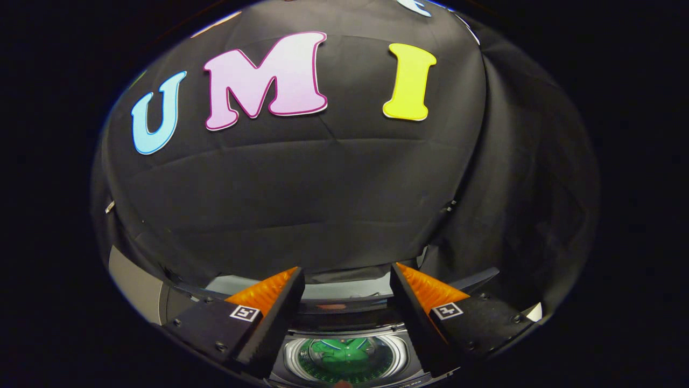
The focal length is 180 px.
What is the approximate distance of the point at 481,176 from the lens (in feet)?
1.688

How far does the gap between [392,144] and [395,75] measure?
24.7cm

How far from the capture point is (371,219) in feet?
2.073

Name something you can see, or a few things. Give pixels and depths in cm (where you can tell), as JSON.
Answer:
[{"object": "clothes", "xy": [336, 349]}, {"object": "washing machine", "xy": [344, 324]}, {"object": "black cloth wall", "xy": [322, 187], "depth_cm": 53.2}]

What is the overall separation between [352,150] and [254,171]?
0.970 feet

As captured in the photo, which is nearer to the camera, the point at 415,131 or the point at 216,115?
the point at 216,115

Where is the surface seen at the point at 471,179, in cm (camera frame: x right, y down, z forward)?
(48.1, -9.7, 55.7)

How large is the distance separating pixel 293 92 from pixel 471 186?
702 mm

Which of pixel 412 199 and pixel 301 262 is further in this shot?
pixel 301 262

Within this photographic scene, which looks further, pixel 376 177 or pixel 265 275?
pixel 265 275

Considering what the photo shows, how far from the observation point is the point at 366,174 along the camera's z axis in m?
0.532

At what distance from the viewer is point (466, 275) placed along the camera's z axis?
587 mm

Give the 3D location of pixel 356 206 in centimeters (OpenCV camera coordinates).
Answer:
(3.0, 1.8, 59.1)

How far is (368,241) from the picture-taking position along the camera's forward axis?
2.298 feet

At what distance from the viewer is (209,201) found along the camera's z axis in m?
0.480

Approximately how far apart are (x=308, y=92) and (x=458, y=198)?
2.260 ft

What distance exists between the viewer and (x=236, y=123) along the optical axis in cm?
36.8

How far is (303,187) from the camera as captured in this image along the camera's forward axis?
521 millimetres
